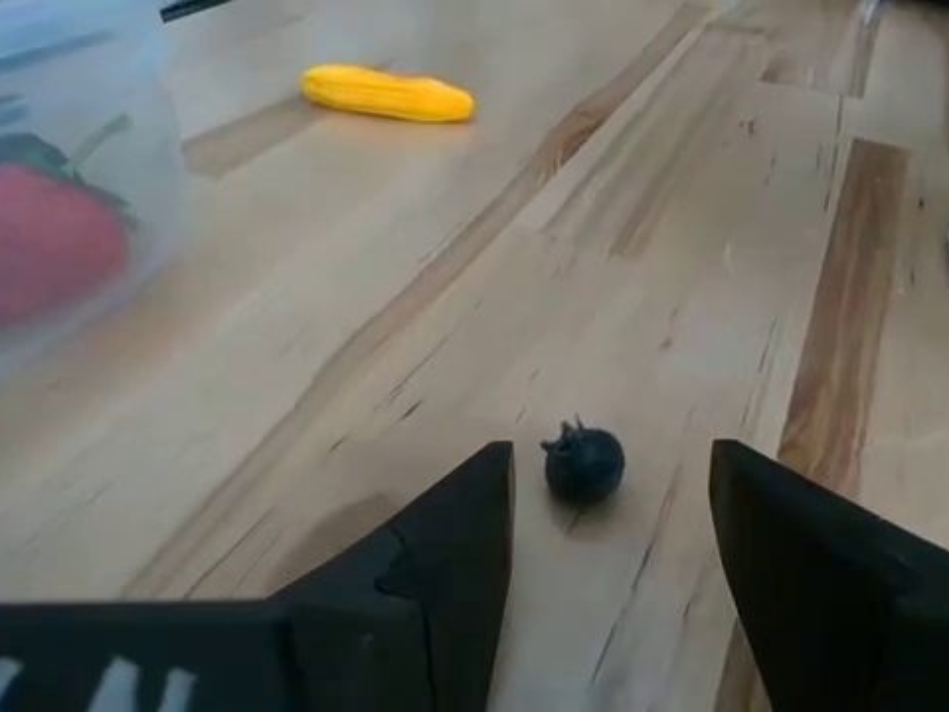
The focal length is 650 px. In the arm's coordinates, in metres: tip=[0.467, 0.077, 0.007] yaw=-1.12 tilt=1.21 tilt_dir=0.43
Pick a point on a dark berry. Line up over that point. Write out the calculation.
Dark berry: at (586, 465)
Spot straight below the gripper: (615, 504)
Gap right in the picture: about -0.006 m
Gap up in the picture: about 0.004 m
Picture right, in the arm's axes = (cos(yaw), sin(yaw)) = (cos(-1.12), sin(-1.12)) = (0.436, -0.900)
Picture up, in the arm's axes = (-sin(yaw), cos(yaw)) = (0.900, 0.436)
Move = gap right * picture right + gap up * picture up = -0.006 * (0.436, -0.900) + 0.004 * (0.900, 0.436) = (0.001, 0.007) m
New position = tip + move = (0.467, 0.077) + (0.001, 0.007) = (0.468, 0.084) m
Length of the move = sqrt(0.001^2 + 0.007^2) = 0.007 m
Already lined up (within 0.02 m)? 0.007 < 0.02, so yes
